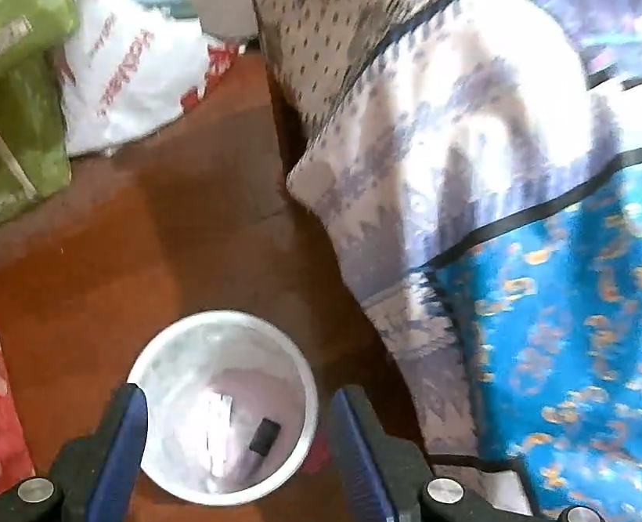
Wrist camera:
Input: Give the depth of the tube at (219, 436) relative to the camera. Measure in centimeters. A rough figure will do. Reply in plain English.
Output: From where the picture was taken, the tube at (219, 436) is about 57 centimeters away.
Input: Quick one: depth of the white plastic bag at (131, 67) in centimeters? A rough figure will do. Reply in plain English.
Output: The white plastic bag at (131, 67) appears at a camera distance of 70 centimeters.
Input: Quick one: depth of the spot at (549, 25) in centimeters? A rough figure will do. Reply in plain English.
Output: The spot at (549, 25) appears at a camera distance of 21 centimeters.
Input: Can you measure the spot at (13, 105) to the white plastic bag at (131, 67) in centimeters? A rough figure will do. Reply in plain English.
Output: A straight line from the spot at (13, 105) to the white plastic bag at (131, 67) would be 20 centimeters long.
Input: For the spot at (221, 230) and the spot at (615, 301), whose distance to the camera is larger? Reply in plain English.
Output: When the spot at (221, 230) and the spot at (615, 301) are compared by camera distance, the farther is the spot at (221, 230).
